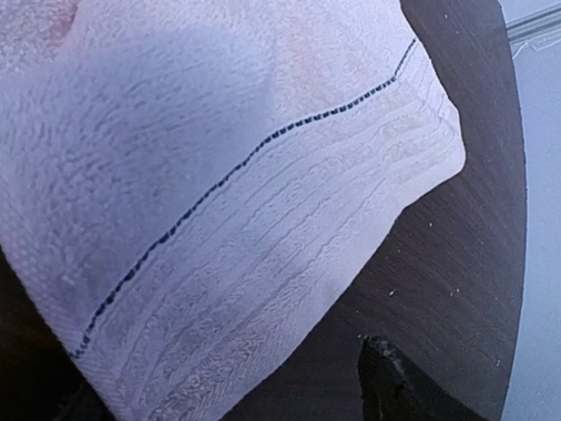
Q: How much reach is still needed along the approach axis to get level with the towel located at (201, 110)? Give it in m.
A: The towel located at (201, 110) is 0.045 metres ahead.
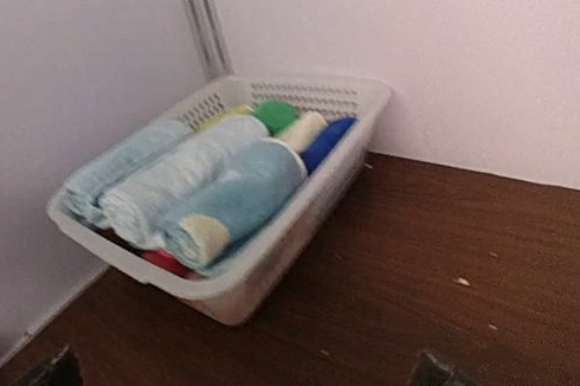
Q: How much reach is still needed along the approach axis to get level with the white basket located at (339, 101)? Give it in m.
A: The white basket located at (339, 101) is 0.424 metres ahead.
